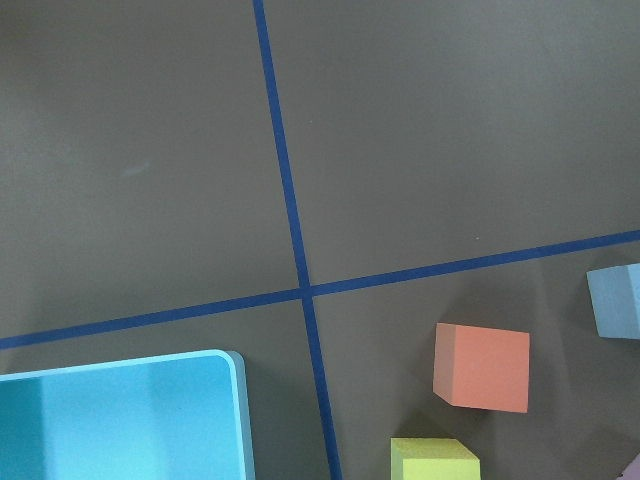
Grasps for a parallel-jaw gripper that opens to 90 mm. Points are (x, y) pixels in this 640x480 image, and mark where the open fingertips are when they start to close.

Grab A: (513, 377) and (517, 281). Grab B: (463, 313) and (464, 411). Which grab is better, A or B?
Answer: B

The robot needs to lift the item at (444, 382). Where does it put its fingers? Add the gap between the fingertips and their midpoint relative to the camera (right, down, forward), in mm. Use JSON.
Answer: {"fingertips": [[470, 317], [483, 412]], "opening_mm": 80, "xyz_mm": [134, 104, 396]}

